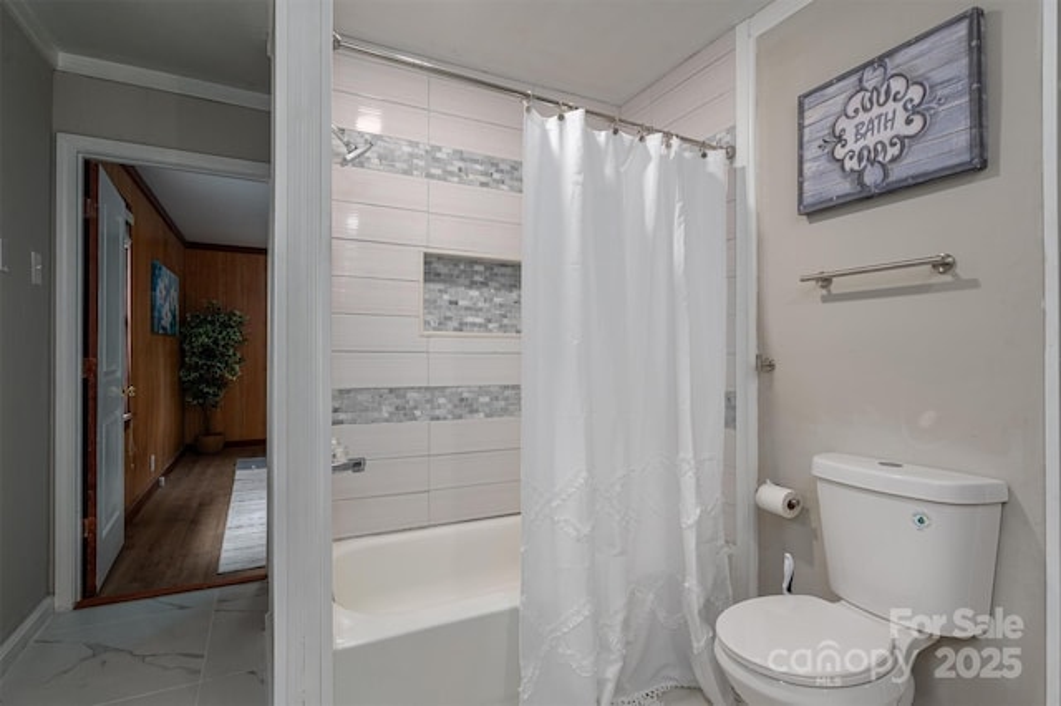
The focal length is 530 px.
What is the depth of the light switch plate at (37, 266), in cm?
218.4
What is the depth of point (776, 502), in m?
1.810
